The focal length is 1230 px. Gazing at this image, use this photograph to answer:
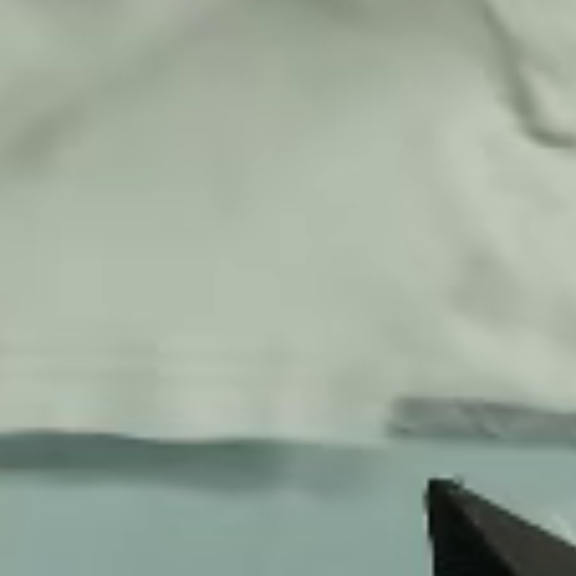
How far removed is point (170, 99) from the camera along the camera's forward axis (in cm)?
29.6

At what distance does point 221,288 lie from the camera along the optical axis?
31.0 centimetres

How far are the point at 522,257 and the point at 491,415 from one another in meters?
0.05

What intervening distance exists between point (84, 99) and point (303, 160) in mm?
63

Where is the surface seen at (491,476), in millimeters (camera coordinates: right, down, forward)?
(61, 56, 370)

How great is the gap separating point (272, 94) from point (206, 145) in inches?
0.89

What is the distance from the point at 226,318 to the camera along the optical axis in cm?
31.2

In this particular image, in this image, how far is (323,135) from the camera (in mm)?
320

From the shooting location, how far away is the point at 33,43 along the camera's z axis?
10.84 inches

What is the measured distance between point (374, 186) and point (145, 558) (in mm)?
115

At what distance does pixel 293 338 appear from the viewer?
324 millimetres

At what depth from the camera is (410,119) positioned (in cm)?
33.4

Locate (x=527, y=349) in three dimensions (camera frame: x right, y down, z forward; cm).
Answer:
(7.1, 1.8, 36.9)

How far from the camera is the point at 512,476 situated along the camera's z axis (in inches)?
14.72

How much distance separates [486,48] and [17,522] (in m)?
0.18

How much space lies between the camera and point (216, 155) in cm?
30.4

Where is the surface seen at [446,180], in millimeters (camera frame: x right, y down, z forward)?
(43, -29, 343)

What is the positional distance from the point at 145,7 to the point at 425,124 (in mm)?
88
